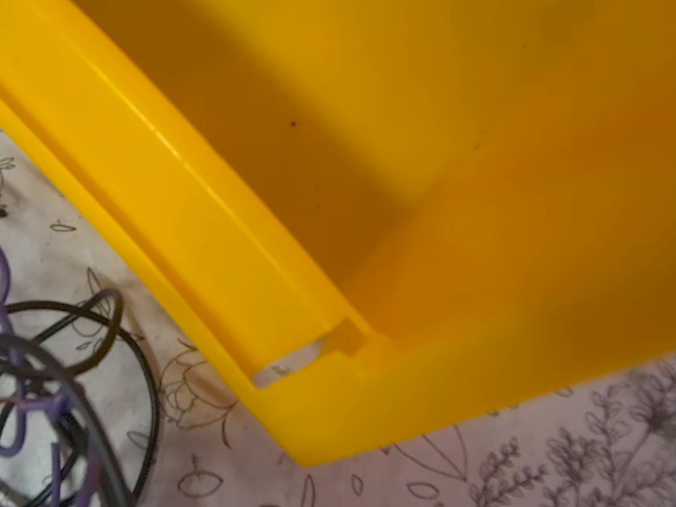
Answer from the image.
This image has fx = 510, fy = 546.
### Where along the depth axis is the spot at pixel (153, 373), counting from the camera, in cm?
Somewhere near 11.0cm.

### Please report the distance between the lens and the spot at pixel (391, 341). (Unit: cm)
7.4cm.

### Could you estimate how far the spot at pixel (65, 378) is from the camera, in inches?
Looks like 3.6in.

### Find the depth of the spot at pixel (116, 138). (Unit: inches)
2.9in from the camera.

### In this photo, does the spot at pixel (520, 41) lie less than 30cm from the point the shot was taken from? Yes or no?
Yes

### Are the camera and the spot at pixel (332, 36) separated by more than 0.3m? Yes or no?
No

